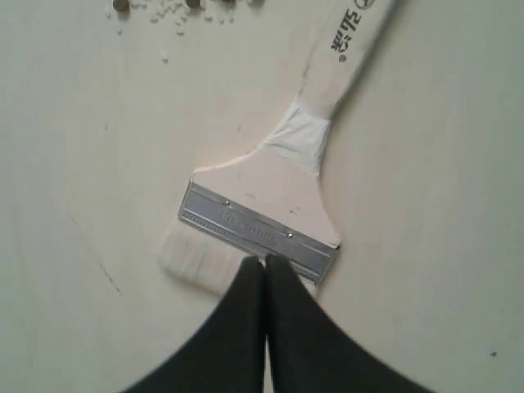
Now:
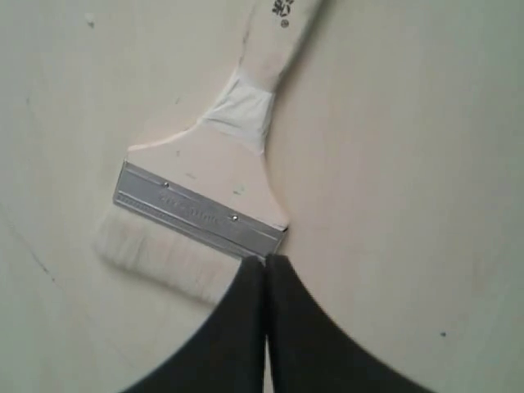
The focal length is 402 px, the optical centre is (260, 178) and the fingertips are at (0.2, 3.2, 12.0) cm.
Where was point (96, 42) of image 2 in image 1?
[168, 76]
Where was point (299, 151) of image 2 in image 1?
[352, 174]
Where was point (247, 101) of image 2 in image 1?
[305, 127]
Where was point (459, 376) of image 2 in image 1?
out of view
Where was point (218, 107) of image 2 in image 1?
[278, 133]
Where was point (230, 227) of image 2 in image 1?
[285, 243]
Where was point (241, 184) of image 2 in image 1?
[297, 204]
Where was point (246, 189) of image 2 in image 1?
[301, 209]
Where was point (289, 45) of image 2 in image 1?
[346, 77]
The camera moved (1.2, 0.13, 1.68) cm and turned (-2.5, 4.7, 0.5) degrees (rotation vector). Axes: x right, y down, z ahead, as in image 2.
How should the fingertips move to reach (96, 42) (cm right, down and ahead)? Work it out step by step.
In image 1: (168, 76)
Lens distortion: small
Without the rotation = (168, 76) rotated by (2.5, -4.7, -0.5) degrees = (130, 56)
Parallax in x = 130 - 96 = 34 px
Pixels from centre = 130 - 260 = -130 px
Depth = (focal length * move right - pixels from centre * move ahead) / parallax = (402 * 1.2 - (-130) * 1.68) / 34 = (482.4 - (-218.4)) / 34 = 700.8 / 34 = 20.6 cm
Right of the camera = (x - centre x) * depth / focal length = (96 - 260) * 20.6 / 402 = -8.4 cm
Down from the camera = (y - centre y) * depth / focal length = (42 - 178) * 20.6 / 402 = -7.0 cm
Offset = (right, down, depth) - fingertips = (-8.4, -7.0, 20.6) - (0.2, 3.2, 12.0) = (-8.6, -10.2, 8.6) cm
Would closing now pinch that exact spot? no
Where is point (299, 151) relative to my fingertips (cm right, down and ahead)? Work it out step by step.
In image 1: (352, 174)
Lens distortion: small
Without the rotation = (352, 174) rotated by (2.5, -4.7, -0.5) degrees = (318, 156)
Parallax in x = 318 - 299 = 19 px
Pixels from centre = 318 - 260 = 58 px
Depth = (focal length * move right - pixels from centre * move ahead) / parallax = (402 * 1.2 - 58 * 1.68) / 19 = (482.4 - 97.44) / 19 = 384.96 / 19 = 20.3 cm
Right of the camera = (x - centre x) * depth / focal length = (299 - 260) * 20.3 / 402 = 2.0 cm
Down from the camera = (y - centre y) * depth / focal length = (151 - 178) * 20.3 / 402 = -1.4 cm
Offset = (right, down, depth) - fingertips = (2.0, -1.4, 20.3) - (0.2, 3.2, 12.0) = (1.8, -4.6, 8.3) cm
Would closing now pinch that exact spot? no
